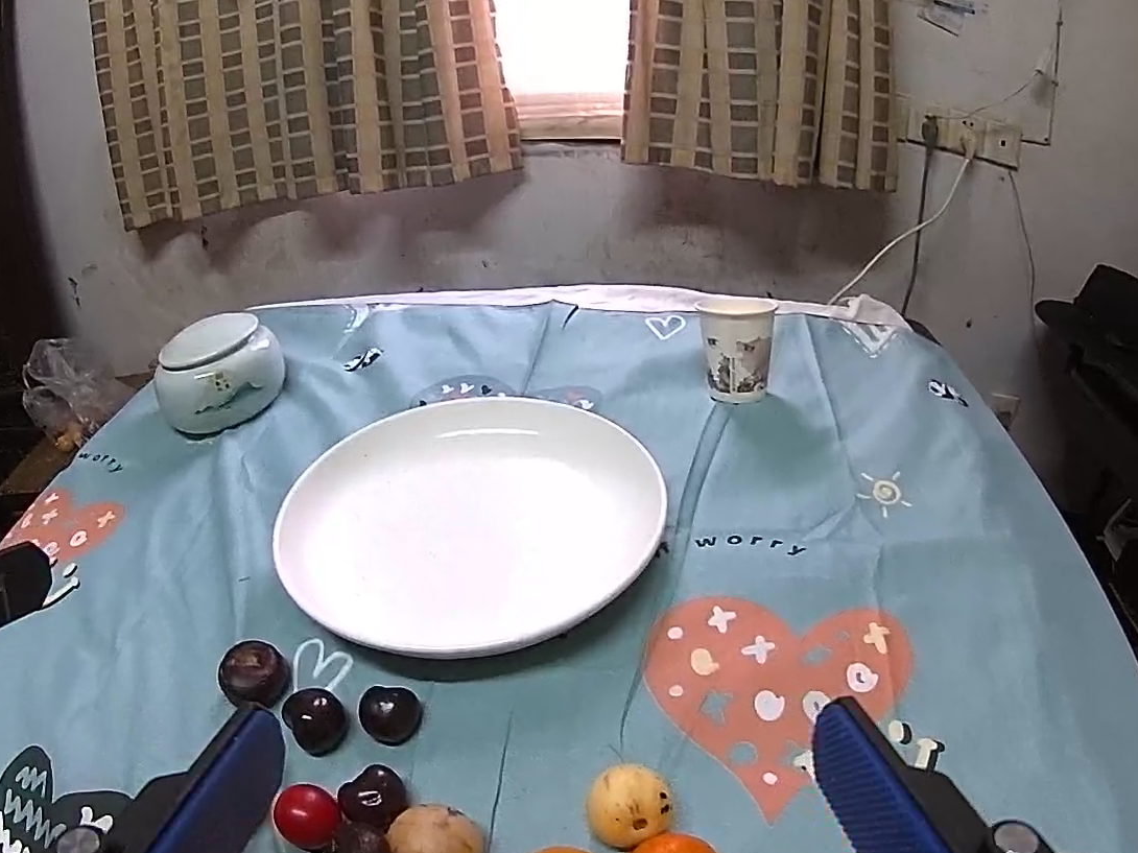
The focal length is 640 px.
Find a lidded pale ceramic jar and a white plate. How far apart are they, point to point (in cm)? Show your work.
Lidded pale ceramic jar: at (221, 372), depth ~ 52.4 cm
White plate: at (308, 563), depth ~ 39.4 cm
Gap in the image plane ~ 21.9 cm
Depth gap = 52.4 - 39.4 = 13.0 cm
Straight-line distance = sqrt(gap in the image plane**2 + depth gap**2) = sqrt(21.9**2 + 13.0**2) = 25.5 cm
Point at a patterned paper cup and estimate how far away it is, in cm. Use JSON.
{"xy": [736, 351], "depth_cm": 50.8}
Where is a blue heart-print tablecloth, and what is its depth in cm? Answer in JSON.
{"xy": [872, 490], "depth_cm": 42.8}
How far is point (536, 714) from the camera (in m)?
0.320
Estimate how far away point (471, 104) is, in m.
0.916
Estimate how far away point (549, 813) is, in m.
0.280
